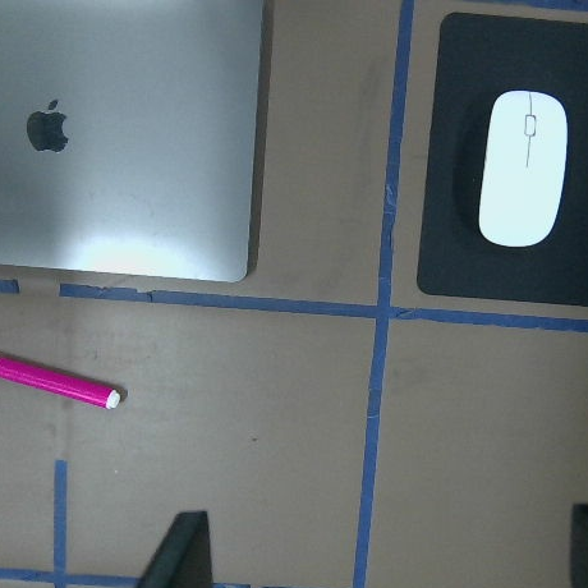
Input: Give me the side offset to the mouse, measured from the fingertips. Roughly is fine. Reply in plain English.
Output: For the mouse: 118 millimetres right.
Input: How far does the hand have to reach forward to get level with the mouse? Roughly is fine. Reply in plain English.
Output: The mouse is 283 millimetres ahead.
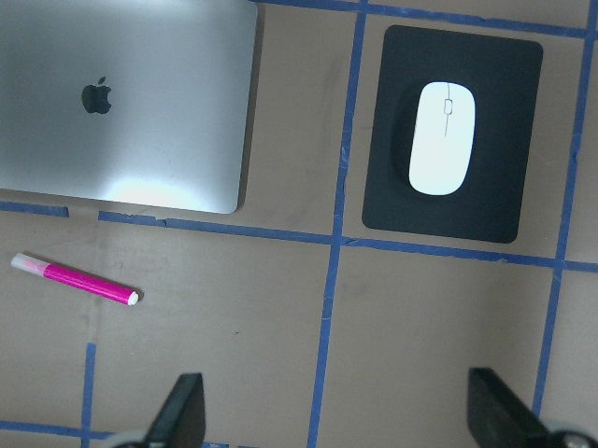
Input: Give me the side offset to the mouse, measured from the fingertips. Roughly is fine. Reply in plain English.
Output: For the mouse: 128 millimetres right.
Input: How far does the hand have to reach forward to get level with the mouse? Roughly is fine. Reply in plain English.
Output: The mouse is 282 millimetres ahead.
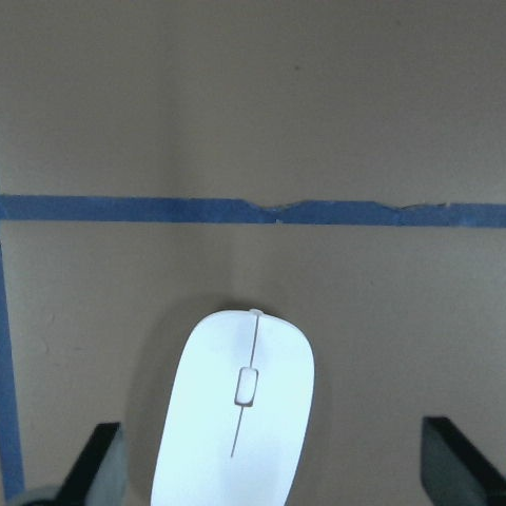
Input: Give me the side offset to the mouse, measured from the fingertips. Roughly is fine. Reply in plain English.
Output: For the mouse: 8 millimetres left.
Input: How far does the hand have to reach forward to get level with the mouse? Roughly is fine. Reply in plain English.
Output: The mouse is 36 millimetres ahead.
